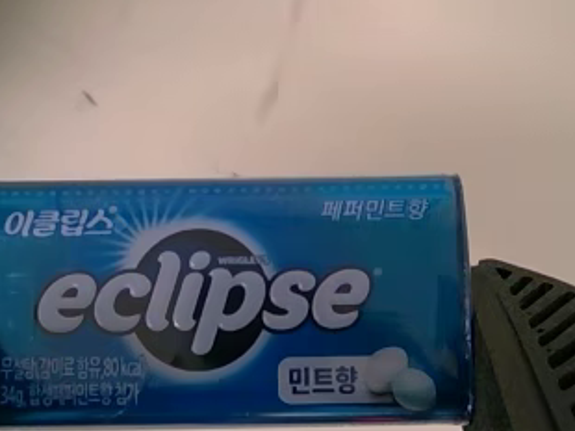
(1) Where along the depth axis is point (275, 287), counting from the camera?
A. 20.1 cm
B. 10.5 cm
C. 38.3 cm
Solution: B. 10.5 cm
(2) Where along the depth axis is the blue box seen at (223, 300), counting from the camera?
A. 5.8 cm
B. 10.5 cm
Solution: B. 10.5 cm
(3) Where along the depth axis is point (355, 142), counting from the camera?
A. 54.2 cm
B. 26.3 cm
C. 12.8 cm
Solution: B. 26.3 cm
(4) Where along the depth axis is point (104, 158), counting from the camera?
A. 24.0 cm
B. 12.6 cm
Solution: A. 24.0 cm
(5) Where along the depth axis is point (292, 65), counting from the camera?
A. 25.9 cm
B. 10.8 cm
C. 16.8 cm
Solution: A. 25.9 cm
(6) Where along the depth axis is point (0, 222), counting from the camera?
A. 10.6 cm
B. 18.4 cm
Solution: A. 10.6 cm
